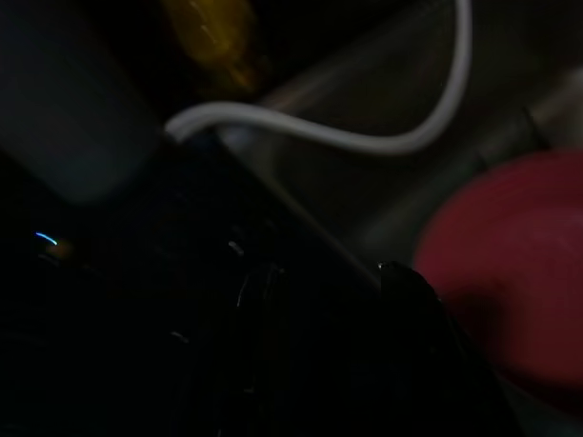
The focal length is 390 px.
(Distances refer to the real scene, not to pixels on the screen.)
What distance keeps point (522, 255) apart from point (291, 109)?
22.8cm

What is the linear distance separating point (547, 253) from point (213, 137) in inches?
11.02

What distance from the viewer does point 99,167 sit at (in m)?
0.29

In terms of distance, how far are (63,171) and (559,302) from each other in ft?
1.23

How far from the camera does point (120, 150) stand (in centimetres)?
29.4

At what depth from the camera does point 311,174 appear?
386mm

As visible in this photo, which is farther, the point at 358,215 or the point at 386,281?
the point at 358,215

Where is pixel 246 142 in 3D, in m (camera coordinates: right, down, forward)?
(-0.041, -0.069, 0.350)

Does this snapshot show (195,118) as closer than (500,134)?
Yes

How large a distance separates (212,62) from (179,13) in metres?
0.05

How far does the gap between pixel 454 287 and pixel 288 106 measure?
0.21m

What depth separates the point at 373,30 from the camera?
15.20 inches

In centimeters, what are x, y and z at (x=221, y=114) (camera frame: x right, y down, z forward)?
(-6.2, -9.2, 34.3)

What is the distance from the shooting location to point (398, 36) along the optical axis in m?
0.39

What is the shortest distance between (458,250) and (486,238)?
0.073 feet

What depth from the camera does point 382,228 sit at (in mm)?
457

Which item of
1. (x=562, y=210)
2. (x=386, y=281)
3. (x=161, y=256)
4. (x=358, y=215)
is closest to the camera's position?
(x=386, y=281)

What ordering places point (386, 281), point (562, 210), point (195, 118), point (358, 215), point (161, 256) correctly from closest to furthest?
point (386, 281), point (161, 256), point (562, 210), point (195, 118), point (358, 215)

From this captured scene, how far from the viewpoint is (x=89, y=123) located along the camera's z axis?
10.83 inches

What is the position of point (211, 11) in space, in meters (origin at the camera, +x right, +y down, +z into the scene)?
(-0.071, -0.186, 0.348)

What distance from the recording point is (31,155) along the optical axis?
0.28 meters

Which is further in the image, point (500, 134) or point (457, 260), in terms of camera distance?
point (500, 134)

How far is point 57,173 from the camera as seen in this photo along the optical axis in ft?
0.94
